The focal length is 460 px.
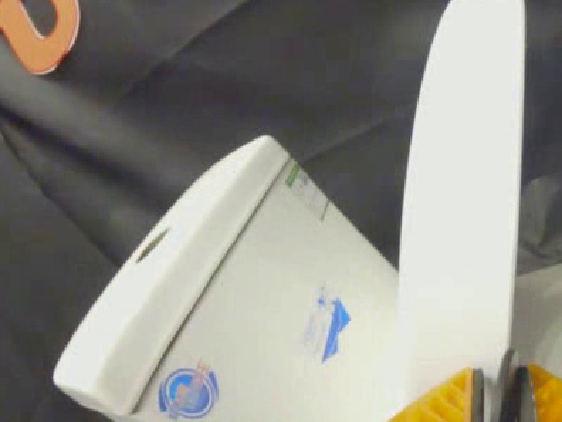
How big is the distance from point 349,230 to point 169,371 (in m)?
0.328

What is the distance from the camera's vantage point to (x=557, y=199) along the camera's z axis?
996mm

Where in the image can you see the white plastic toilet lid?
[463,199]

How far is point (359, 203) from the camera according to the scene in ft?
3.811

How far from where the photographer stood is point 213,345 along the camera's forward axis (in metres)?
0.366

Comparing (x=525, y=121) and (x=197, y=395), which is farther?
(x=525, y=121)

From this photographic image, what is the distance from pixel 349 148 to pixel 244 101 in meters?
0.277

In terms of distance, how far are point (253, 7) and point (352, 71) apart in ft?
0.885

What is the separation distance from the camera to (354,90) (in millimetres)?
944

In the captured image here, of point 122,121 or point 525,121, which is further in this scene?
point 122,121

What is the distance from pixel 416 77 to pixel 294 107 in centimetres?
27.8

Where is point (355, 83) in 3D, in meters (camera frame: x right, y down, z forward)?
(0.145, -0.307, 0.931)

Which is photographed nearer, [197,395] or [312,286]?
[197,395]

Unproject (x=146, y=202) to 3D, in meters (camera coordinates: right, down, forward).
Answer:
(-0.377, -0.021, 1.209)

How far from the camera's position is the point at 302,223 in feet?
1.704

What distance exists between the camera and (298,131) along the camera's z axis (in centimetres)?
104.3

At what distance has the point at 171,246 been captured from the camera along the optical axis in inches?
15.82

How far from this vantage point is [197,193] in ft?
1.757
